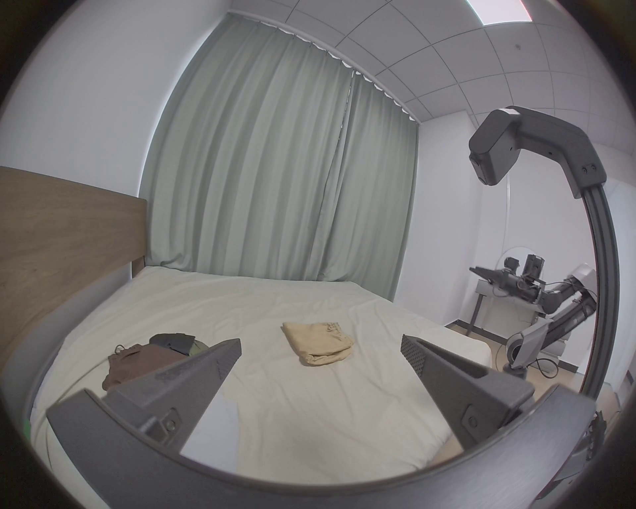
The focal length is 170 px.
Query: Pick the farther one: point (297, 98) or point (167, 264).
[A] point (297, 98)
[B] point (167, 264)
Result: A
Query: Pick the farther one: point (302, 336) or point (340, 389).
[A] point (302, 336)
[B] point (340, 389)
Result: A
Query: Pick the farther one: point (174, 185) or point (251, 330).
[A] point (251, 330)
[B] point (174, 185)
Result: B
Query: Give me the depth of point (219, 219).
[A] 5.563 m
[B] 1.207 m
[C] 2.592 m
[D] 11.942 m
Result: B
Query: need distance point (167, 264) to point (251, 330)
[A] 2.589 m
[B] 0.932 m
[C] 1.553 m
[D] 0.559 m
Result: B
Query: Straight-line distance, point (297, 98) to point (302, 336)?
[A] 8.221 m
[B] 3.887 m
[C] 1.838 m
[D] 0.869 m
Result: C
